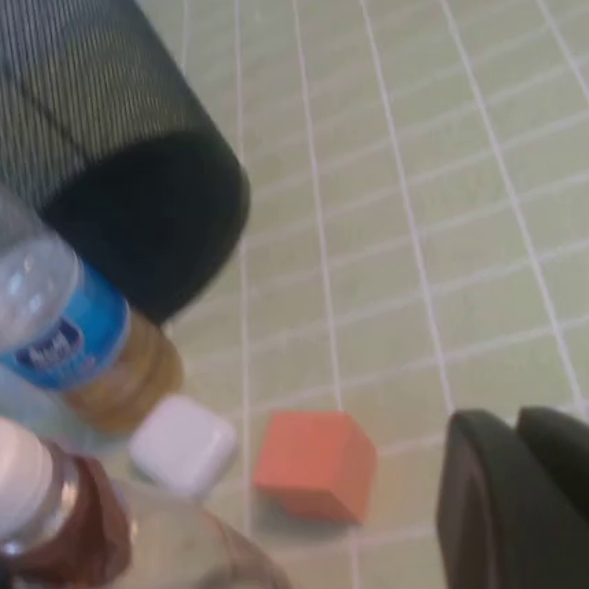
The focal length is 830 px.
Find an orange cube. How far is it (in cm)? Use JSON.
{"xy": [318, 459], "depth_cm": 34.4}
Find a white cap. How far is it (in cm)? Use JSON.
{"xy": [2, 497], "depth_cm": 22.1}
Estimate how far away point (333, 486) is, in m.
0.334
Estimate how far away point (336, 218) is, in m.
0.462
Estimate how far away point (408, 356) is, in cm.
39.6
